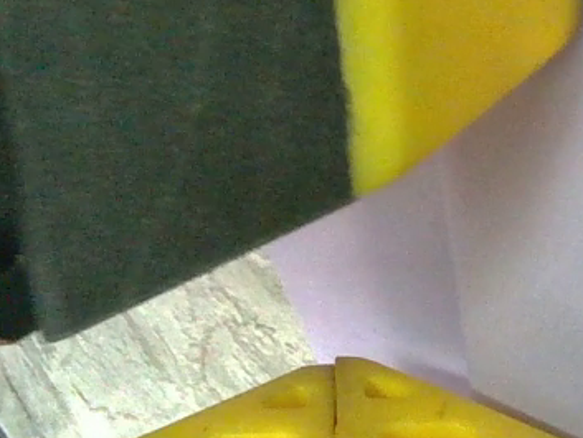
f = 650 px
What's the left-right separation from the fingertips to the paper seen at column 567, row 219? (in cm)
Best guess: 3.1 cm right.
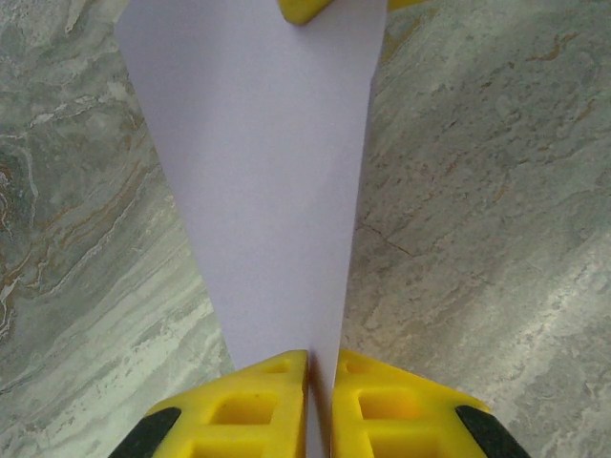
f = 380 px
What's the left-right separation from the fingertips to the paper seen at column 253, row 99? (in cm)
Best guess: 2.1 cm left.
